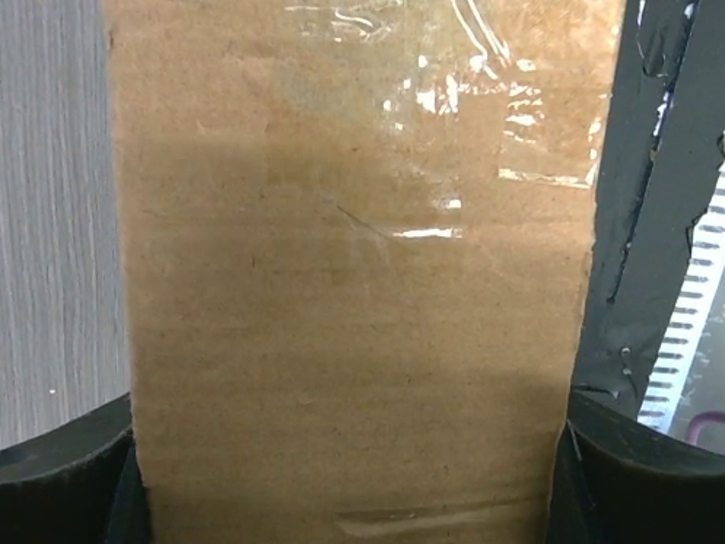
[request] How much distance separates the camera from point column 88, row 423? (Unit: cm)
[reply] 8.9
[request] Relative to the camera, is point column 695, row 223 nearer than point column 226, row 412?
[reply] no
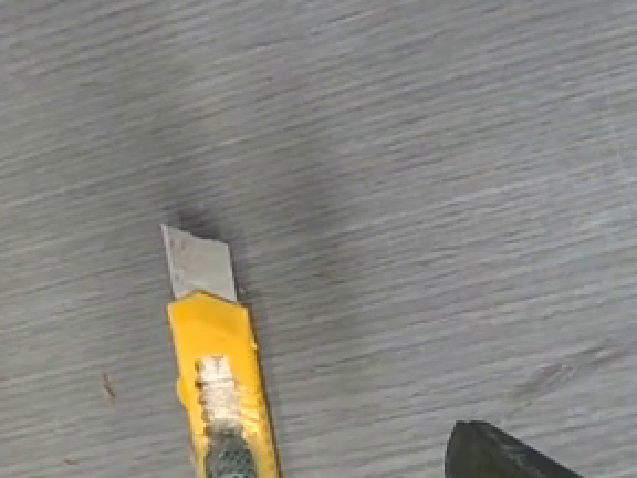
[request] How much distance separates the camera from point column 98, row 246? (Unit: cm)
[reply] 24.5
